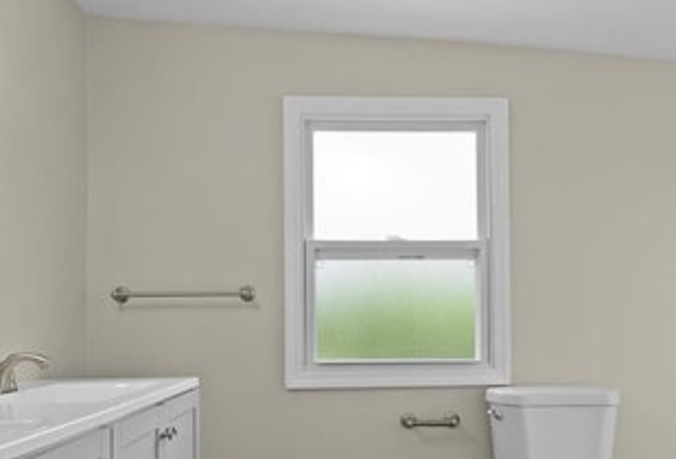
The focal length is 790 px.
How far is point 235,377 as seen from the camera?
293cm

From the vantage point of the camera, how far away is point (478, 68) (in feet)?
9.97

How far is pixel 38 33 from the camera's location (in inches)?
105

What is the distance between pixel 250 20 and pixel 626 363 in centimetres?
189

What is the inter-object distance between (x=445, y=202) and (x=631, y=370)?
3.13 feet

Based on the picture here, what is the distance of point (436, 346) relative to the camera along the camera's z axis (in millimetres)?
3021

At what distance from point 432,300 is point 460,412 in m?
0.44

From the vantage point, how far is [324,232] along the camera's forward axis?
3.07 meters

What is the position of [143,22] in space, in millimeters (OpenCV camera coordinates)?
(-721, -760, 3090)

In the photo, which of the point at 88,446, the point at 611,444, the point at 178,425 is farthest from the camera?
the point at 611,444

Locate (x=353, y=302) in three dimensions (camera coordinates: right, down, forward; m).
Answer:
(0.06, 0.29, 3.04)

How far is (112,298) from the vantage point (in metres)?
2.96

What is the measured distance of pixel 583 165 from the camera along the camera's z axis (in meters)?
2.99

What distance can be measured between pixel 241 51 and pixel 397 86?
60 cm

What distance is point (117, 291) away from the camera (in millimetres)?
2938

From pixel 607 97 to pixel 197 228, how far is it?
5.32 feet

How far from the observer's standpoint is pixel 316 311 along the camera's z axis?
3.02 m

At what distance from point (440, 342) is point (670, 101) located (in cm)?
126

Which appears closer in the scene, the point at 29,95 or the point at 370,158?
the point at 29,95

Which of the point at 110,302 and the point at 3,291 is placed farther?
the point at 110,302

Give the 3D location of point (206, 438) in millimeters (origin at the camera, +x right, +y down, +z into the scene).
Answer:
(-487, 781, 2907)

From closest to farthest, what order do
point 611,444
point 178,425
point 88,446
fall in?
1. point 88,446
2. point 178,425
3. point 611,444

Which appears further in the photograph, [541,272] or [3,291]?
[541,272]
